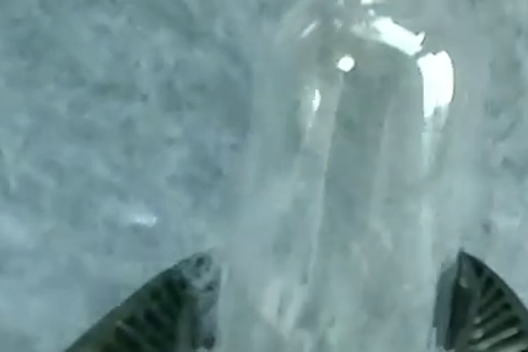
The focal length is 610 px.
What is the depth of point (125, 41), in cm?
12.7
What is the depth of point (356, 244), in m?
0.124
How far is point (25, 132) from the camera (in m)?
0.123
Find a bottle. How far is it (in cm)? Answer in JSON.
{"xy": [358, 211], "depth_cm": 12.4}
